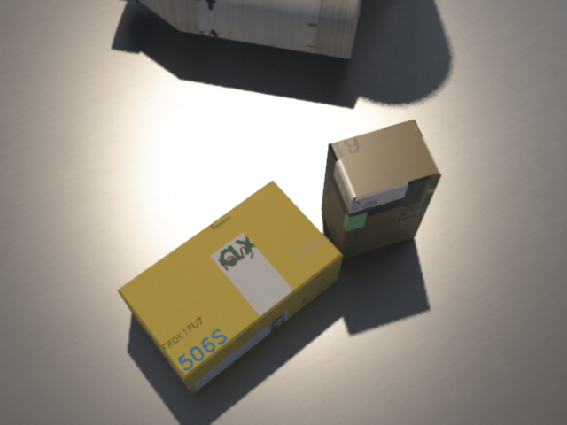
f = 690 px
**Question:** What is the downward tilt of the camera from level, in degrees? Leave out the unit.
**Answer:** 64

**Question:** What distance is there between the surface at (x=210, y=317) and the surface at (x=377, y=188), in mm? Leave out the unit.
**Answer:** 72

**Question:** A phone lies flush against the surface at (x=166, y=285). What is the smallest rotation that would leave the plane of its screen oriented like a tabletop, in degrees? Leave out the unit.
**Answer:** 0

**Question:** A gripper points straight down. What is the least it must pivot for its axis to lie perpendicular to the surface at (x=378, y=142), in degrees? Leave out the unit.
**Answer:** 0

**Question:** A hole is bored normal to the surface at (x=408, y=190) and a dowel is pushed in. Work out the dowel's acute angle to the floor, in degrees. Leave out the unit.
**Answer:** 0

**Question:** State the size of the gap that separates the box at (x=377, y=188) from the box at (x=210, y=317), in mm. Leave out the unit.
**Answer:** 6

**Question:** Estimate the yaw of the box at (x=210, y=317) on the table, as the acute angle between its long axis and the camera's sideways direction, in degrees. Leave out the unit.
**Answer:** 39

